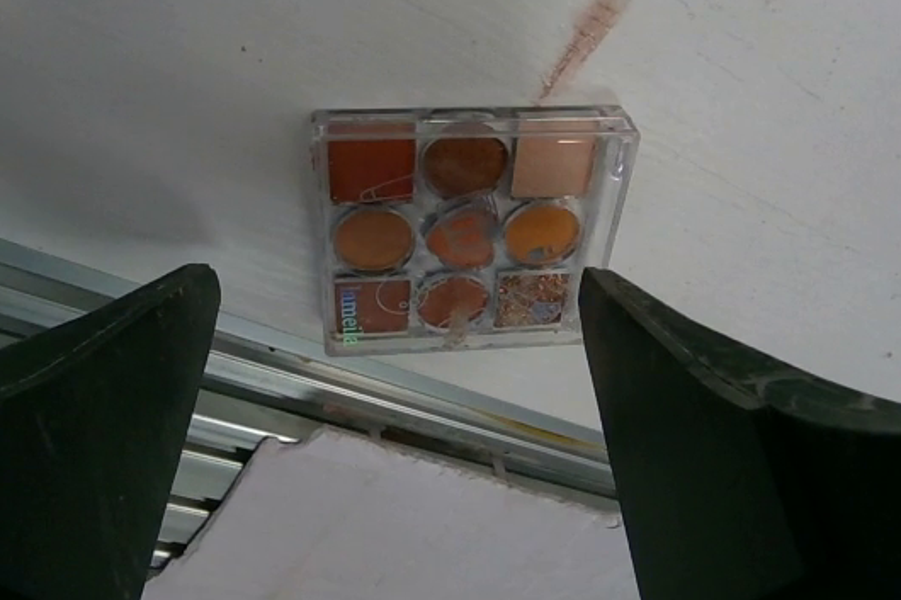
nine-pan palette (x, y): (466, 228)
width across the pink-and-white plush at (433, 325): Not in this picture.
